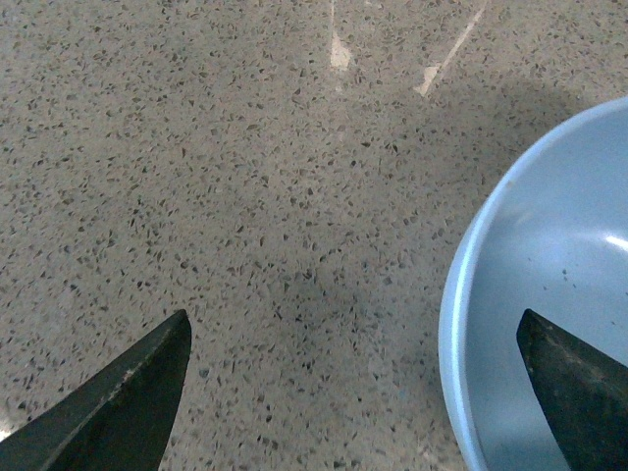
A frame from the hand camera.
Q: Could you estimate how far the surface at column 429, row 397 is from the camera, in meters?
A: 0.134 meters
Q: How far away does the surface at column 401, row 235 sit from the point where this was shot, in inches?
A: 5.8 inches
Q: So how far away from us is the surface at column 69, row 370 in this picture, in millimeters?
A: 131 millimeters
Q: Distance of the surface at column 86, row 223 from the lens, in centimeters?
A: 14.3 centimeters
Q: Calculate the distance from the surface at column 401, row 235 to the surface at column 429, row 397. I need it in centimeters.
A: 5.8 centimeters
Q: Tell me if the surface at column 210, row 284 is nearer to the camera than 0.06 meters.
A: no
